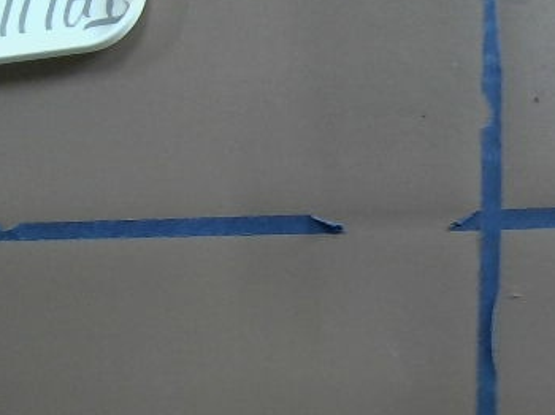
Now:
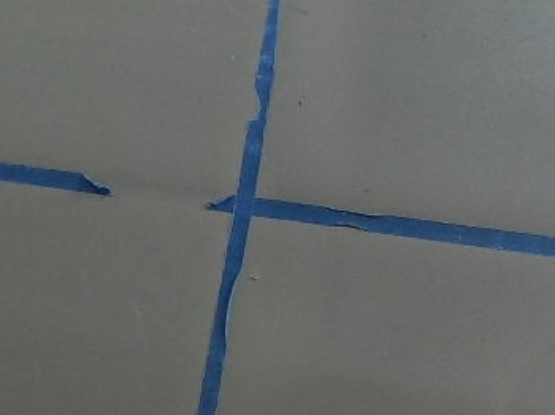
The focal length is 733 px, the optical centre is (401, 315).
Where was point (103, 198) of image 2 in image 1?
[336, 237]
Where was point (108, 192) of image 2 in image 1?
[340, 229]
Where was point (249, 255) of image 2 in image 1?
[506, 273]
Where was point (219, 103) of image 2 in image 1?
[445, 115]
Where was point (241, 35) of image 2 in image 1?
[457, 39]
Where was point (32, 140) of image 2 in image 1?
[250, 187]
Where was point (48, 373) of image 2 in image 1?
out of view
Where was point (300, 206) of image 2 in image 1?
[554, 211]
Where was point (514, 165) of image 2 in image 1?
out of view
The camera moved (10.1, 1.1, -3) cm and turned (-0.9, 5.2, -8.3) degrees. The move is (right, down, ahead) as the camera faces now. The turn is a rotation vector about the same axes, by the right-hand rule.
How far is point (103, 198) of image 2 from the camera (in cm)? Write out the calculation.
Same point in image 1: (336, 237)
Lens distortion: small
Corrected for the turn = (336, 237) rotated by (0.9, -5.2, 8.3) degrees = (281, 211)
Parallax in x = 281 - 103 = 178 px
Pixels from centre = 281 - 401 = -120 px
Depth = (focal length * move right - pixels from centre * move ahead) / parallax = (733 * 10.1 - (-120) * (-3)) / 178 = (7403.3 - 360) / 178 = 7043.3 / 178 = 39.6 cm
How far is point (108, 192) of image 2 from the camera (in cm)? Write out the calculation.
Same point in image 1: (340, 229)
Lens distortion: small
Corrected for the turn = (340, 229) rotated by (0.9, -5.2, 8.3) degrees = (287, 203)
Parallax in x = 287 - 108 = 179 px
Pixels from centre = 287 - 401 = -114 px
Depth = (focal length * move right - pixels from centre * move ahead) / parallax = (733 * 10.1 - (-114) * (-3)) / 179 = (7403.3 - 342) / 179 = 7061.3 / 179 = 39.4 cm
